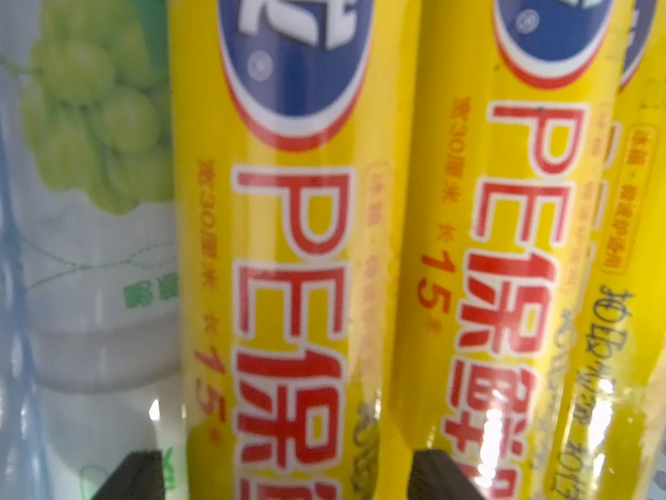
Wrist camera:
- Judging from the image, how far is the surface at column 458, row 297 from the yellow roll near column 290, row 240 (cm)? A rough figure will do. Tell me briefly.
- Approximately 4 centimeters.
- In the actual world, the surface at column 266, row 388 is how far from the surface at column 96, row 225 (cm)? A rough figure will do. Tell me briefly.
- Approximately 4 centimeters.
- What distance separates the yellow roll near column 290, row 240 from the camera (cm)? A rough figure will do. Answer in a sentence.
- I'd say 6 centimeters.
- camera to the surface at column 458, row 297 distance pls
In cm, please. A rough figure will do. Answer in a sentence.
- It's 9 centimeters away.
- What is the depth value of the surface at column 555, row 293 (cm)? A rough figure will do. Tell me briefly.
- About 9 centimeters.
